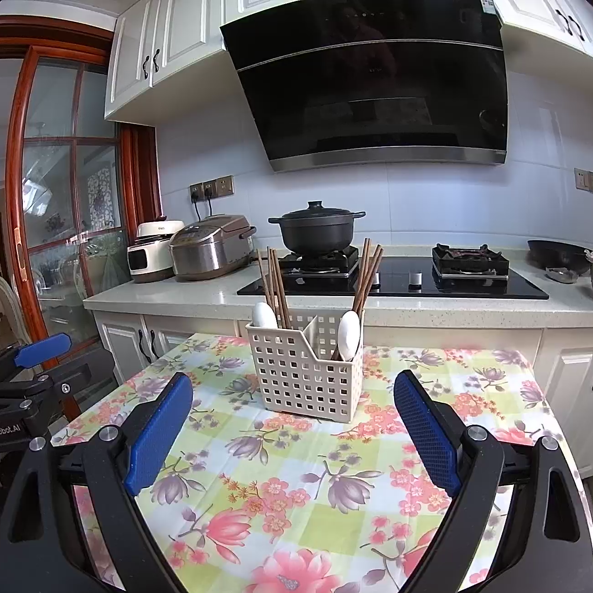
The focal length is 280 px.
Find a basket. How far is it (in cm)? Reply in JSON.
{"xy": [298, 375], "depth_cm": 37.3}
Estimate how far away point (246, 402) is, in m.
0.446
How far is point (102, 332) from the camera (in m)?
0.990
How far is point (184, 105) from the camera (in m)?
1.043
